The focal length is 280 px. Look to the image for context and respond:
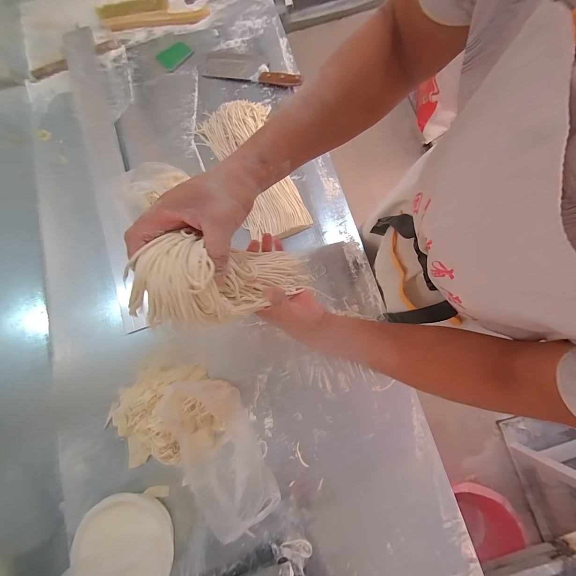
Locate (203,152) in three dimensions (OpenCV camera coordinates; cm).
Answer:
(-23.9, -38.0, 78.6)

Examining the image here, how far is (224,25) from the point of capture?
892 millimetres

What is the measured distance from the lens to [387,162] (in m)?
1.644

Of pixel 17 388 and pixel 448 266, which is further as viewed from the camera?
pixel 17 388

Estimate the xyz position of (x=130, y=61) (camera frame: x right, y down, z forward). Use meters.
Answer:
(-0.500, -0.720, 0.885)

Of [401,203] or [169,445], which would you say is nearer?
[401,203]

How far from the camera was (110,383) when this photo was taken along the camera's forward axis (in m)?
0.722

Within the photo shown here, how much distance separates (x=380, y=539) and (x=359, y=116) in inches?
29.26

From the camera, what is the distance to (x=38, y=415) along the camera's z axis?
657mm

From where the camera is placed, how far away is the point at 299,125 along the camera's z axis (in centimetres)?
30.3

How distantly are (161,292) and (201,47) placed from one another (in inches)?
38.93

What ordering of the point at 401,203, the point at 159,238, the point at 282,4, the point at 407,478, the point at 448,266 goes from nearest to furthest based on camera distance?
the point at 159,238, the point at 448,266, the point at 401,203, the point at 407,478, the point at 282,4

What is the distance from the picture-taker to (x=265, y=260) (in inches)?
16.28

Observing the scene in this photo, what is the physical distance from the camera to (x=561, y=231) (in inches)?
6.26

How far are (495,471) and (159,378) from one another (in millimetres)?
1459

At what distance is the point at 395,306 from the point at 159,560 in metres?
0.655

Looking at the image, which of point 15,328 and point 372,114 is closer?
point 372,114

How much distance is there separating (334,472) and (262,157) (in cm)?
60.5

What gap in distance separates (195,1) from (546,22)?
3.867ft

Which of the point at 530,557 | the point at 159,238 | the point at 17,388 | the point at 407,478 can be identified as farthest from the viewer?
the point at 530,557

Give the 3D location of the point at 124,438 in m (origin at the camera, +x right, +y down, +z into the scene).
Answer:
(-0.364, 0.335, 0.622)

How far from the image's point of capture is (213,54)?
0.864 metres

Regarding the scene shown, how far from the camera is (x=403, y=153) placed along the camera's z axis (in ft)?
5.325
